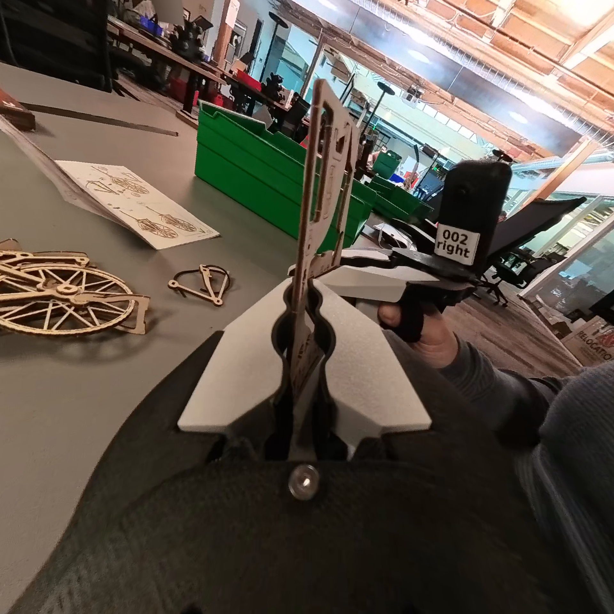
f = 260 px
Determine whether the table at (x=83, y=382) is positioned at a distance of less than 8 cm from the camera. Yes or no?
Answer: No
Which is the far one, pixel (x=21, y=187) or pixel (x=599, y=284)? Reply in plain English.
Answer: Of pixel (x=21, y=187) and pixel (x=599, y=284), the one sitting further away is pixel (x=599, y=284).
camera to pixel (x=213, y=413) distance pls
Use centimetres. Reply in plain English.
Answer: Looking through the camera, pixel (x=213, y=413) is about 7 cm away.
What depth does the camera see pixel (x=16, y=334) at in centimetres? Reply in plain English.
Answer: The distance between the lens and pixel (x=16, y=334) is 14 cm.
